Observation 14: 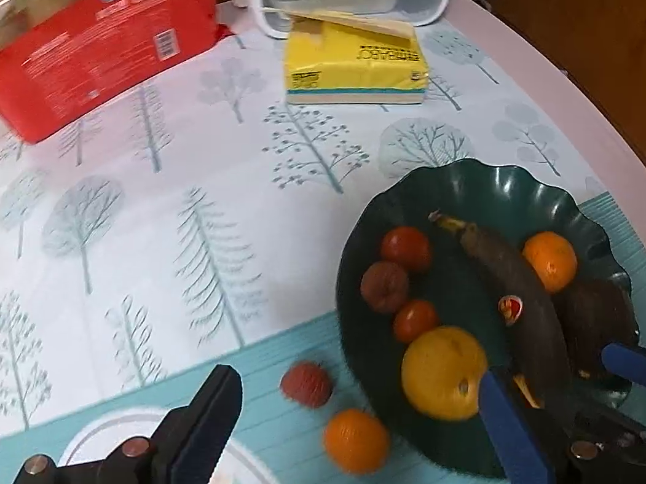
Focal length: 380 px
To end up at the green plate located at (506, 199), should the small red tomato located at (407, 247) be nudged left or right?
Right.
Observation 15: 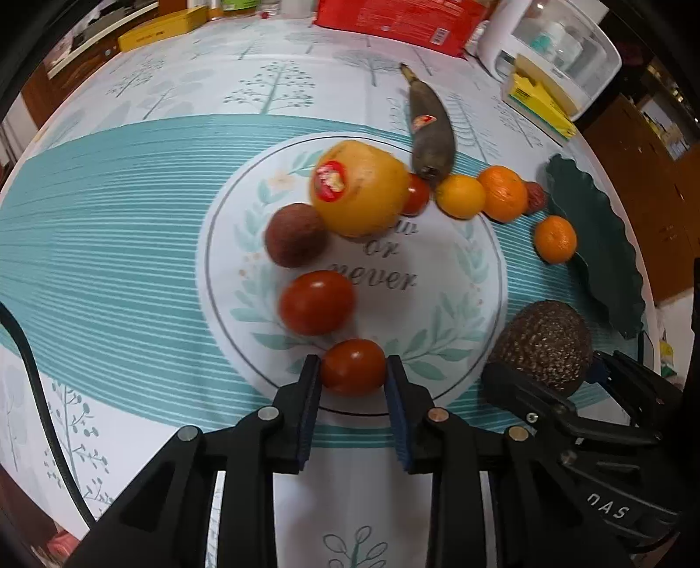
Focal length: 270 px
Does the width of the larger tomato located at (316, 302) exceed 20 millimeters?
Yep.
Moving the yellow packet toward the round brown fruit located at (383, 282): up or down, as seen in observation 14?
Down.
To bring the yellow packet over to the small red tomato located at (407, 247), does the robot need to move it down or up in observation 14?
Down.
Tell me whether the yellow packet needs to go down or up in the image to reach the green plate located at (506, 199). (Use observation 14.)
Down.
